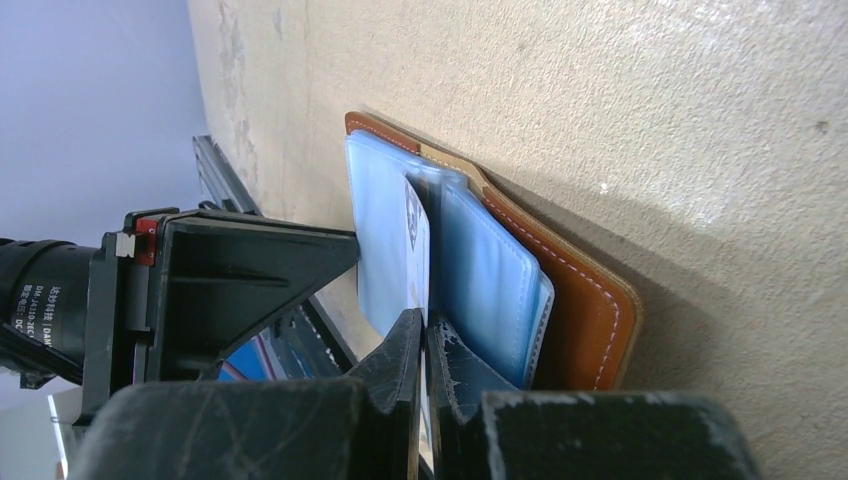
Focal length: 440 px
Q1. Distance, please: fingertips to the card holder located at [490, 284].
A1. The fingertips are 3.3 centimetres from the card holder located at [490, 284].

